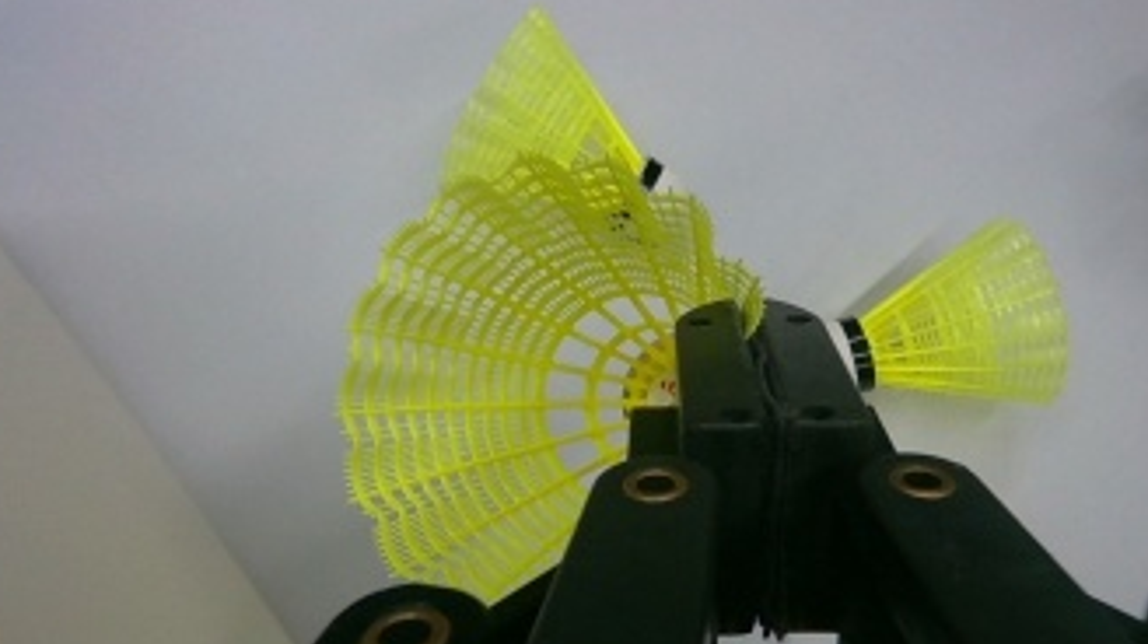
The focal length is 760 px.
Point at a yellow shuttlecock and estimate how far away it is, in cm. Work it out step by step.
Pixel: (960, 334)
Edges: (906, 386), (1056, 288)
Size in the image = sqrt((1056 - 906)^2 + (386 - 288)^2) = 179 px
Physical size ≈ 5.4 cm
Distance = focal length * physical size / size in the image = 760 * 5.4 / 179 = 22.9 cm
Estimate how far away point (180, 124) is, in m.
0.267
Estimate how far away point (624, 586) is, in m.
0.065
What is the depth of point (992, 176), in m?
0.324
